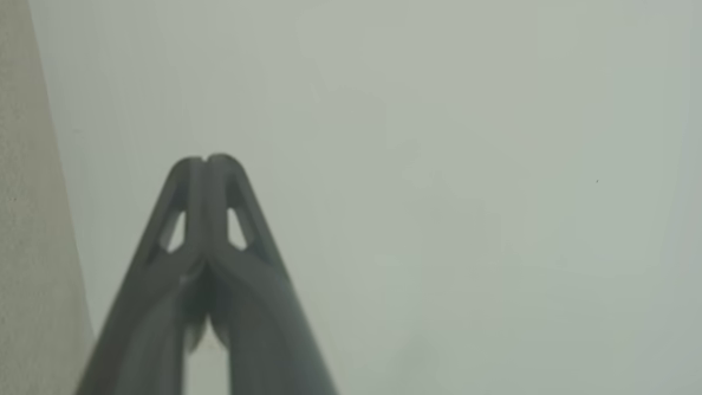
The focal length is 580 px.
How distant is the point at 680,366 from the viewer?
1.120 meters

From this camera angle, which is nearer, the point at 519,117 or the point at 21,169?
the point at 21,169

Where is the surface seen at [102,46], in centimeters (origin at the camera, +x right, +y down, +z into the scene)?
(-27.3, -16.6, 58.7)

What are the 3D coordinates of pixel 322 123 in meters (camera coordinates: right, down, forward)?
(-0.036, -0.090, 0.704)

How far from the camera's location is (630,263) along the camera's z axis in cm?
93.6

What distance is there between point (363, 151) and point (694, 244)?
0.517m

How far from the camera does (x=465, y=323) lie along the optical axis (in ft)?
3.210

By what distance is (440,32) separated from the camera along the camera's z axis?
25.85 inches

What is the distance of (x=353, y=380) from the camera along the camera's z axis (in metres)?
1.018

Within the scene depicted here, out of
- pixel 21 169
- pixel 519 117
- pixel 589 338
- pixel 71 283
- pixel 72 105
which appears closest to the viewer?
pixel 21 169

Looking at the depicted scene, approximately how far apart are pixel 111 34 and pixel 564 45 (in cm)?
51.0

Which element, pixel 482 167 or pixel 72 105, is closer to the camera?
pixel 72 105

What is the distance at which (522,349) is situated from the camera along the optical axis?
103.9 centimetres

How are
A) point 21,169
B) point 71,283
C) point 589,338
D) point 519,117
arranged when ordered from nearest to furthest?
point 21,169 → point 71,283 → point 519,117 → point 589,338

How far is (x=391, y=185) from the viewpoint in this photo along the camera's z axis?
2.570ft

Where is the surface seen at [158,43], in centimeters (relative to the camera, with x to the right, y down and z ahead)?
(-21.0, -16.9, 59.7)

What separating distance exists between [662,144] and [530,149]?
16.8 cm

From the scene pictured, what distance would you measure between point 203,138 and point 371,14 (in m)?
0.246

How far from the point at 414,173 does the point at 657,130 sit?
30.2 cm

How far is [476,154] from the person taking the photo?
774 millimetres

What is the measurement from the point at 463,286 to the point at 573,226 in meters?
0.175

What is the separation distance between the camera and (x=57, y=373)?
1.307ft
